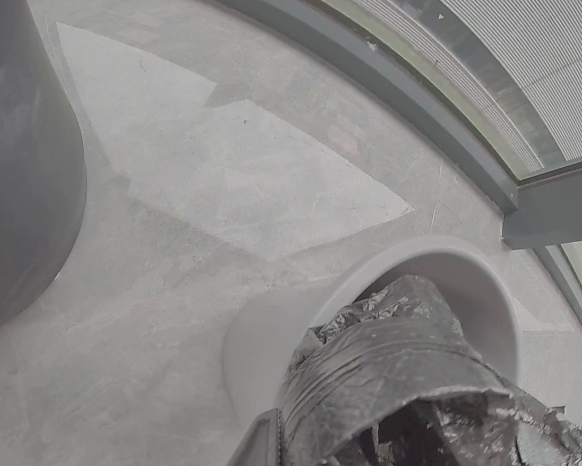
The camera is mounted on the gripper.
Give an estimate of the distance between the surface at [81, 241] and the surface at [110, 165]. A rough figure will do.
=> ~10 cm.
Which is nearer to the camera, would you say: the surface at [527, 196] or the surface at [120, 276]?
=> The surface at [120, 276].
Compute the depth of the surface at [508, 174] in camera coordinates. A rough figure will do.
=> ~57 cm.
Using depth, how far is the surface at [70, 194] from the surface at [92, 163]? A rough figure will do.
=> ~9 cm.
